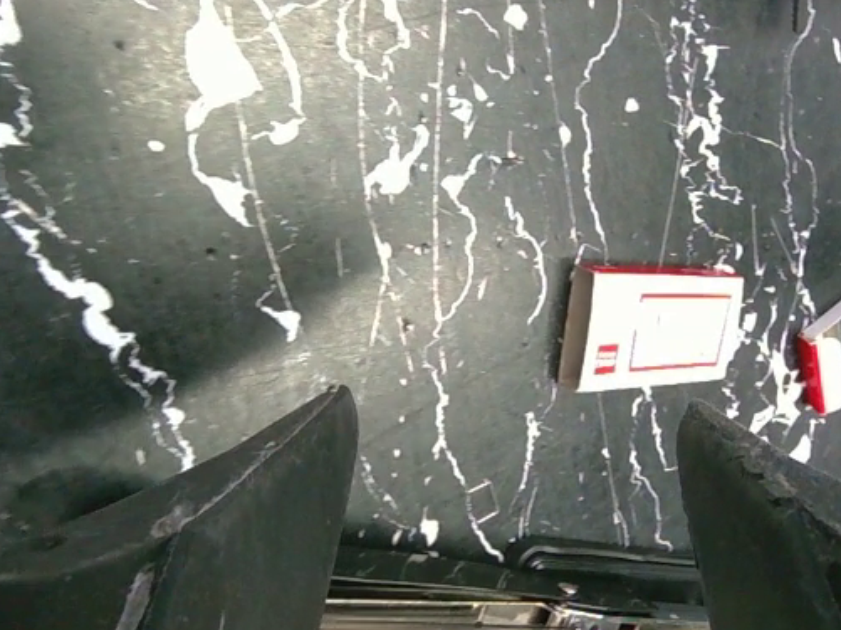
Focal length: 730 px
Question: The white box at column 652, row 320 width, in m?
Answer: 0.040 metres

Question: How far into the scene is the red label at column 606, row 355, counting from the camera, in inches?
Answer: 9.2 inches

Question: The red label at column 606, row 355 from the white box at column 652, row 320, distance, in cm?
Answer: 2.1 centimetres

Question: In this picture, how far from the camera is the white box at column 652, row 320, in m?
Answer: 0.240 metres

